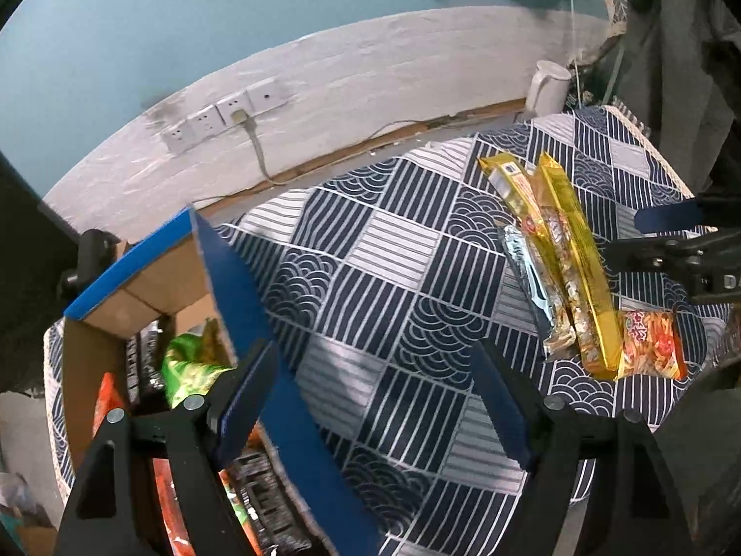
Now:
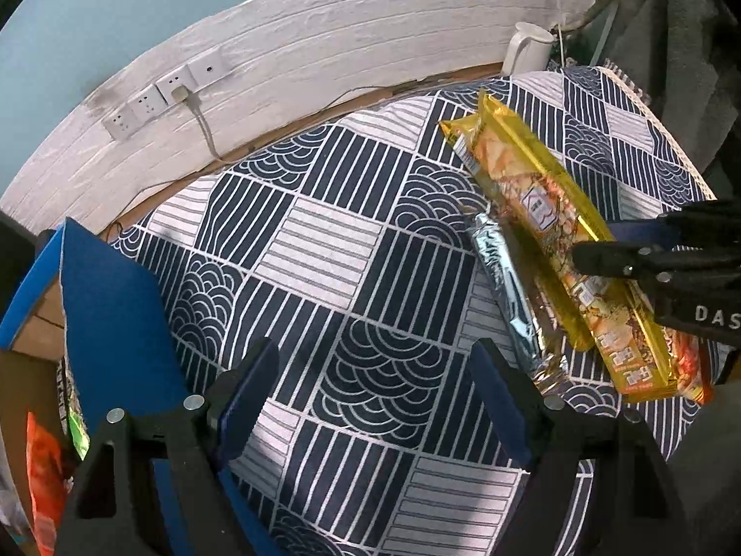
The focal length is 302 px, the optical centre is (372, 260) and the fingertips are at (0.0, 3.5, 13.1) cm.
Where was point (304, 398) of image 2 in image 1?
[387, 350]
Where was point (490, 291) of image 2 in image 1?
[516, 280]
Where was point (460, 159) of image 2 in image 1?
[493, 187]
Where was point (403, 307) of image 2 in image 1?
[455, 289]
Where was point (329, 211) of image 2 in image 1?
[401, 221]
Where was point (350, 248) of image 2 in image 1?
[417, 248]
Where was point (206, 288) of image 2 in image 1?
[303, 273]
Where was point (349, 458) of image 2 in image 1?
[418, 397]
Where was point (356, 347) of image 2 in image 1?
[424, 315]
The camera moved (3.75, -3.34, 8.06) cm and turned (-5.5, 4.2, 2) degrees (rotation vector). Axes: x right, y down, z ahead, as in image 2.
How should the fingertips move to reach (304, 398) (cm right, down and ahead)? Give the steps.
Match in image 1: (387, 350)
Lens distortion: too large to triangulate
Estimated depth ≈ 16.8 cm
Right of the camera ≈ -4.2 cm
Down from the camera ≈ 8.5 cm
From the fingertips = (right, down, depth) - fingertips = (-4.2, 8.5, 16.8) - (0.0, 3.5, 13.1) = (-4.2, 5.0, 3.7) cm
Is that point where the fingertips would close? no
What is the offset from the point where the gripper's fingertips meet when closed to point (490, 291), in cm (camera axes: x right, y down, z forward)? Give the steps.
Match in image 1: (516, 280)
Lens distortion: small
Corrected for the turn = (516, 280) rotated by (5.5, -4.2, -2) degrees = (490, 246)
Shift in y = 246 - 291 = -45 px
Pixels from centre = 246 - 260 = -14 px
Depth = (focal length × move down - pixels from centre × move ahead) / shift = (302 × (-3.34) - (-14) × 8.06) / (-45) = (-1008.68 - (-112.84)) / (-45) = -895.84 / (-45) = 19.9 cm
Right of the camera ≈ 8.2 cm
Down from the camera ≈ 2.2 cm
From the fingertips = (right, down, depth) - fingertips = (8.2, 2.2, 19.9) - (0.0, 3.5, 13.1) = (8.2, -1.3, 6.8) cm
Is that point where the fingertips would close? no
